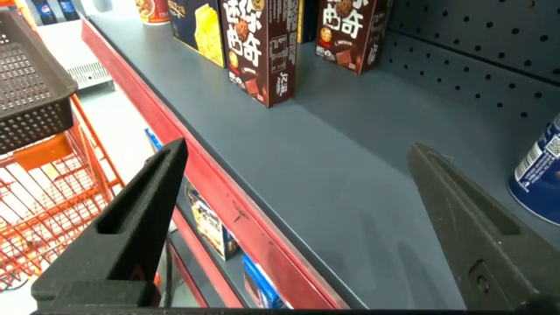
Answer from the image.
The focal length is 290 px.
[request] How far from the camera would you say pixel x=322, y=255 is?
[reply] 23.0 centimeters
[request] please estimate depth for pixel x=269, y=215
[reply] 26.1 centimeters
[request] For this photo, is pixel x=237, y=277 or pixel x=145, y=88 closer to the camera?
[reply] pixel x=145, y=88
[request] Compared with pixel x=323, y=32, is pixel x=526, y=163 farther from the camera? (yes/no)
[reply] no
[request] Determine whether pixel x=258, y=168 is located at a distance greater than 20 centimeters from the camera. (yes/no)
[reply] yes
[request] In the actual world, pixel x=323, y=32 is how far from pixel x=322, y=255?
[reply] 35.0 centimeters
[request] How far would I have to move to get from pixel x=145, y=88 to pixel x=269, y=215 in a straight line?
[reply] 26.7 centimeters
